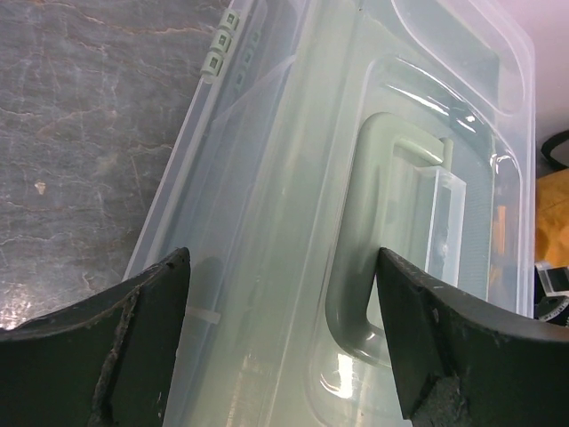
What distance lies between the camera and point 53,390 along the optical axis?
63mm

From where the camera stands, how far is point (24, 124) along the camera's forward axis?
0.855 ft

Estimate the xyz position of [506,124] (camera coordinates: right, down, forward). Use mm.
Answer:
(140, -59, 224)

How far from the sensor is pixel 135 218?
290 mm

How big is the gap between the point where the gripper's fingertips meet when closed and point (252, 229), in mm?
24

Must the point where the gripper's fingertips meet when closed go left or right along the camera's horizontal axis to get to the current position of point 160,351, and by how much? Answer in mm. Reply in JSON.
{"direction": "left", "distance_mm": 40}

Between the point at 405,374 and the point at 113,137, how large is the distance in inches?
11.10

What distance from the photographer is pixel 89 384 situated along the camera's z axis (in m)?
0.07

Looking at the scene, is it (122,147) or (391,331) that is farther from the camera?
(122,147)

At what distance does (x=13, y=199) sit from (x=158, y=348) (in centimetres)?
21.8

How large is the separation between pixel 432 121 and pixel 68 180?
0.871 ft

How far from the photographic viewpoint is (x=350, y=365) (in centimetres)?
14.7

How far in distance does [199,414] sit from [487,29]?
0.28 m

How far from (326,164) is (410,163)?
1.94 inches

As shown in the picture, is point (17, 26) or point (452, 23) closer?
point (452, 23)

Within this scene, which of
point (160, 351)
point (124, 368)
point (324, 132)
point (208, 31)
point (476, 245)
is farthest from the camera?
point (208, 31)

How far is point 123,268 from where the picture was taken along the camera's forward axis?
280 millimetres

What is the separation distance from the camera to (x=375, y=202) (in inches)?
6.02

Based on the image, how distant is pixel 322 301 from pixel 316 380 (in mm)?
31

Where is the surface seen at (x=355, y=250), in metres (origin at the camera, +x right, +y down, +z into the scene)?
(0.027, 0.015, 0.145)

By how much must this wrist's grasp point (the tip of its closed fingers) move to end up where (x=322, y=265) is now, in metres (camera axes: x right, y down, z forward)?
(0.015, 0.001, -0.006)

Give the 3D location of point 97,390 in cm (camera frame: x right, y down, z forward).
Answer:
(-4.3, 3.9, 7.7)

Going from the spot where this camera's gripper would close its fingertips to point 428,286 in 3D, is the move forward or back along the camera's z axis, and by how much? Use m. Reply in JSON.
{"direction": "back", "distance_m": 0.047}

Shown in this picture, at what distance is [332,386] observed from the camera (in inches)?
5.60

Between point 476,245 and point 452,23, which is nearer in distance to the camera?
point 476,245

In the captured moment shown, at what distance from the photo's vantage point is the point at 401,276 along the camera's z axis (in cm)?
12.1

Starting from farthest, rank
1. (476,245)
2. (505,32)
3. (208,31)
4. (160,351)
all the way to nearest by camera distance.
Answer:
(208,31) > (505,32) > (476,245) > (160,351)
